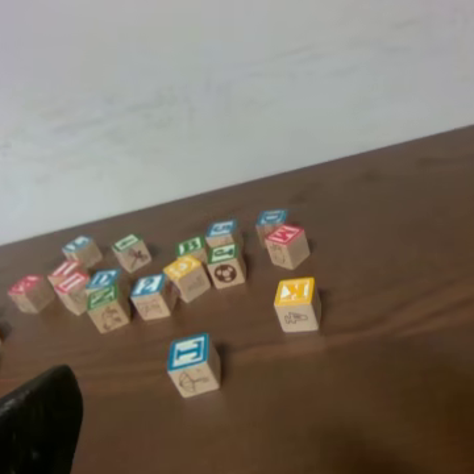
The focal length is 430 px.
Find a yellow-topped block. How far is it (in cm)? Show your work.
Pixel: (292, 298)
Opposite edges: (297, 278), (297, 332)
Apparent size = 332 - 278 = 54 px
Actual size ~ 4.3 cm
Distance from the camera = focal length * actual size / apparent size = 430 * 4.3 / 54 = 34.2 cm
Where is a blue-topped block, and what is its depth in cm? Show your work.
Pixel: (195, 365)
Opposite edges: (185, 337), (201, 393)
Apparent size = sqrt((201 - 185)**2 + (393 - 337)**2) = 58 px
Actual size ~ 4.2 cm
Distance from the camera = focal length * actual size / apparent size = 430 * 4.2 / 58 = 31.1 cm
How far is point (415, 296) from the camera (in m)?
0.345
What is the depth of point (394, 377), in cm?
28.6
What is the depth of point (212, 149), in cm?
60.3
